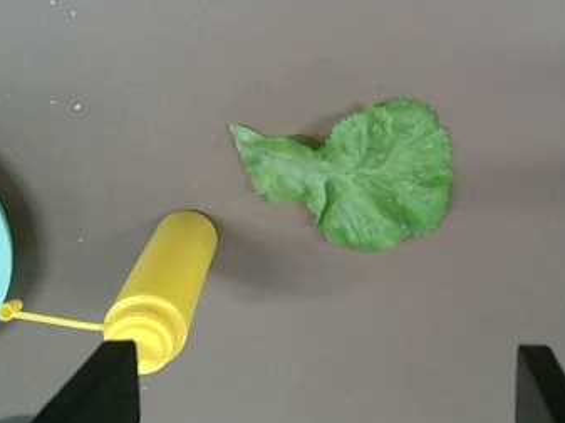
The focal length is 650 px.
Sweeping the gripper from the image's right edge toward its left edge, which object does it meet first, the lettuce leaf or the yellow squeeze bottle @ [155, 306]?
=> the lettuce leaf
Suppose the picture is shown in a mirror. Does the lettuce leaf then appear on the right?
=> no
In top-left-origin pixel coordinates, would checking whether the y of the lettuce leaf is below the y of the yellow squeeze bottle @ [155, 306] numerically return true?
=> yes
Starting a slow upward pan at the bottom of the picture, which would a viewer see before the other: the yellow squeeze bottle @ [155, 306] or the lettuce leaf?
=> the yellow squeeze bottle
